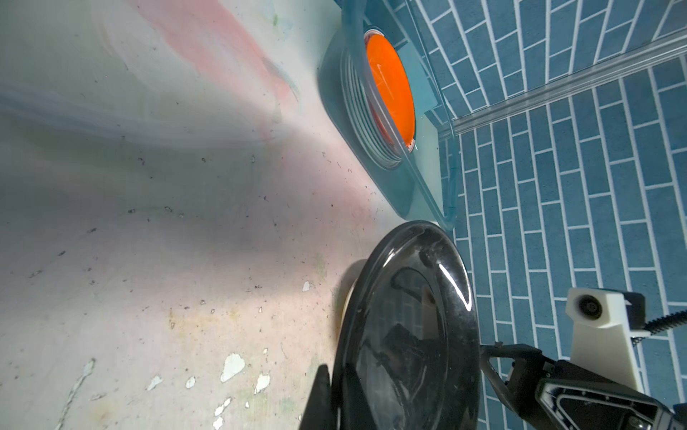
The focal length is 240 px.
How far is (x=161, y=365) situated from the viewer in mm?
164

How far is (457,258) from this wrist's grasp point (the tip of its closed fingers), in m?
0.098

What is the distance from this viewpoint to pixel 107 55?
0.523ft

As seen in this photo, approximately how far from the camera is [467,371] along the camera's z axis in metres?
0.160

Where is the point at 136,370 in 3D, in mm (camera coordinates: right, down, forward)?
(-127, 80, 154)

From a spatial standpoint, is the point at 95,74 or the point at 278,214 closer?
the point at 95,74

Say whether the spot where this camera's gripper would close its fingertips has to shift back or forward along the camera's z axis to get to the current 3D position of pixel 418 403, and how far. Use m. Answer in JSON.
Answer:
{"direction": "forward", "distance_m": 0.043}

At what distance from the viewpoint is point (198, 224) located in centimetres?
19.0

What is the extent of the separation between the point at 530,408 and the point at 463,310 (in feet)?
0.504

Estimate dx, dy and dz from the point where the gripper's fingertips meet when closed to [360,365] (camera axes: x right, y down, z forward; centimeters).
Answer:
(1.2, 0.1, 0.8)

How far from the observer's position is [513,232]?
0.646 meters

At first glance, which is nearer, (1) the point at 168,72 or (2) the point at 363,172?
(1) the point at 168,72

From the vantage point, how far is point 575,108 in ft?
1.931

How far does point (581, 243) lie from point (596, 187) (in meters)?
0.121

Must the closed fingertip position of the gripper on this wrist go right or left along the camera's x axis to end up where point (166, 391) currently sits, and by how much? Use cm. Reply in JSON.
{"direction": "left", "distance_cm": 11.4}

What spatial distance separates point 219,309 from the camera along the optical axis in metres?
0.196

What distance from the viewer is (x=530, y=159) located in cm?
63.7

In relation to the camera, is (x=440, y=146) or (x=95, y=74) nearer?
(x=95, y=74)

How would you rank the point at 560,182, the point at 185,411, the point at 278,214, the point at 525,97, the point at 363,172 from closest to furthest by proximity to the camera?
the point at 185,411 < the point at 278,214 < the point at 363,172 < the point at 560,182 < the point at 525,97

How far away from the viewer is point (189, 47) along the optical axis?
0.655 feet

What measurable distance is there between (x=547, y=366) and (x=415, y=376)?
18.8 centimetres

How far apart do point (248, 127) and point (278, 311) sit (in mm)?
170

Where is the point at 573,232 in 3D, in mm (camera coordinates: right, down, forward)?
(567, -6, 569)

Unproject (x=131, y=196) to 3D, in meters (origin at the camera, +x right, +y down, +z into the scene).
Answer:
(-0.135, -0.024, 0.160)

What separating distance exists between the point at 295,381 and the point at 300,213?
0.163 meters

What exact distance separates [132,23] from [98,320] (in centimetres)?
19.1

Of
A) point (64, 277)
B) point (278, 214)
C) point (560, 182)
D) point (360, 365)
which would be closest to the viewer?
point (360, 365)
